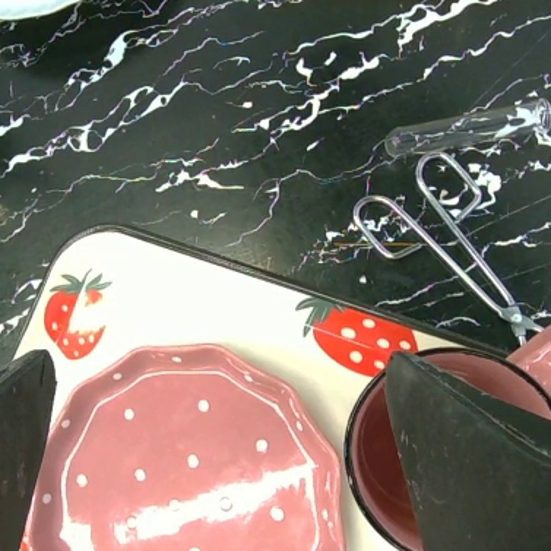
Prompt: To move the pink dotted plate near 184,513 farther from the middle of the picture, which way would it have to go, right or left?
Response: Left

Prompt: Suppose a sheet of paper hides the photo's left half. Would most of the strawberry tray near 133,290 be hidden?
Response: Yes

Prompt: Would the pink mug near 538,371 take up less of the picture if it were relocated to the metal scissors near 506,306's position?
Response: Yes

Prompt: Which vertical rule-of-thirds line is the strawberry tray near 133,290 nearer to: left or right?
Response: Left

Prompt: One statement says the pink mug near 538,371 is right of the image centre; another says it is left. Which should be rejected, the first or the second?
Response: The second

